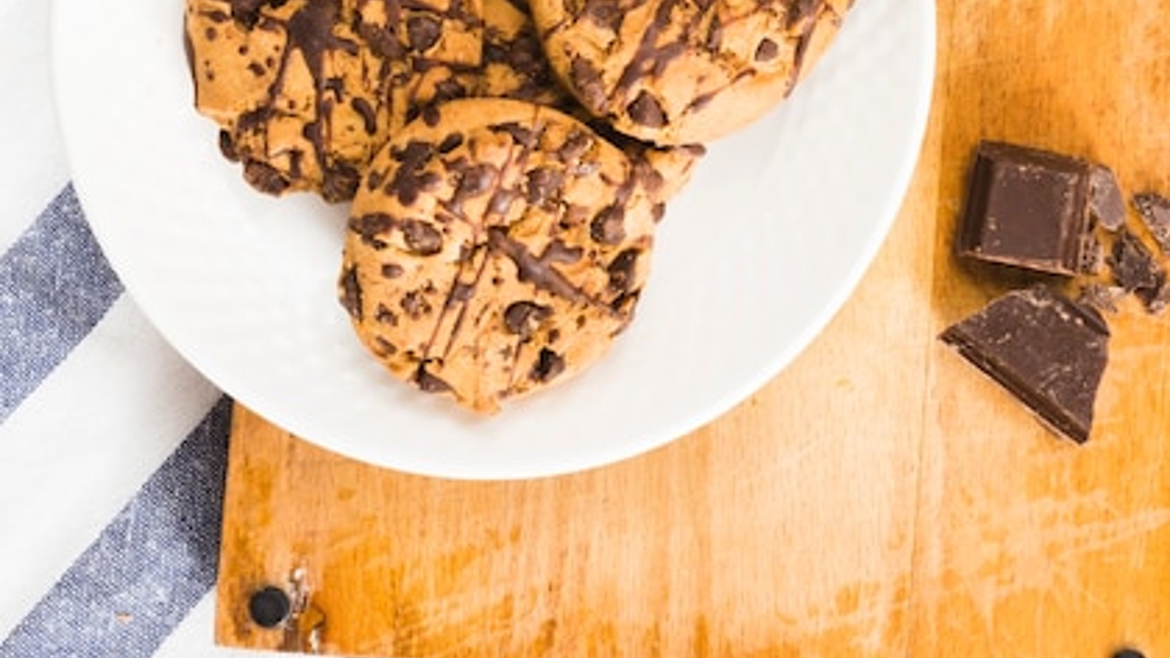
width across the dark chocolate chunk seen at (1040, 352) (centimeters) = 3.0
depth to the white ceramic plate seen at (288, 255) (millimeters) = 594
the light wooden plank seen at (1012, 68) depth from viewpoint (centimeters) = 62.7
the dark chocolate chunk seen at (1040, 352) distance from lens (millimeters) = 614
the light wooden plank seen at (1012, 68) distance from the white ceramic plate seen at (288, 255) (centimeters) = 16.2
